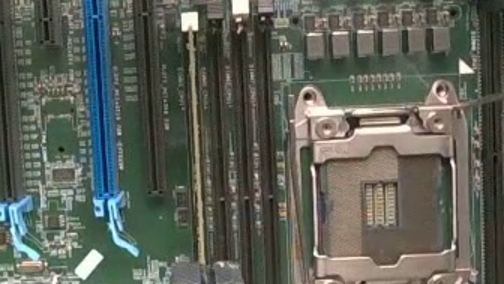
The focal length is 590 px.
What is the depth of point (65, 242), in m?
0.259
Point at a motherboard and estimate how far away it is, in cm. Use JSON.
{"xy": [180, 68], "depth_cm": 25.3}
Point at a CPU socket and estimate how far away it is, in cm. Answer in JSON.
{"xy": [381, 173], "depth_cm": 25.0}
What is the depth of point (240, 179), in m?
0.252
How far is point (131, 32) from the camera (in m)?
0.253
